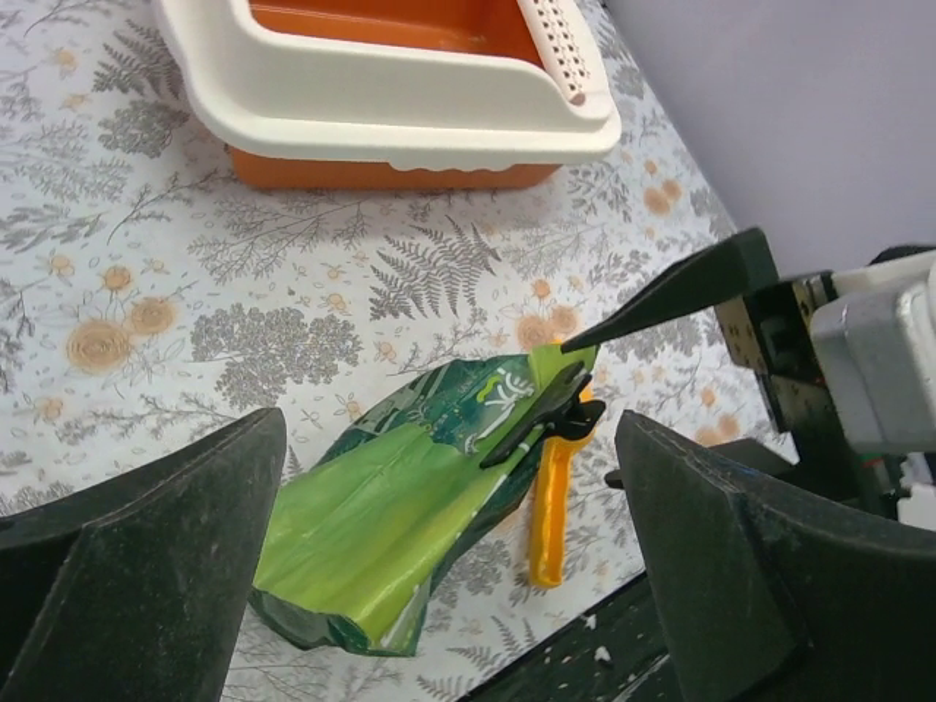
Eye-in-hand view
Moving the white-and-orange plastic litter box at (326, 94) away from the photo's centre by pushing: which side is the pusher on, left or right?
right
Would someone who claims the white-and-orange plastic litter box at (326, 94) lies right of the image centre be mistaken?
yes
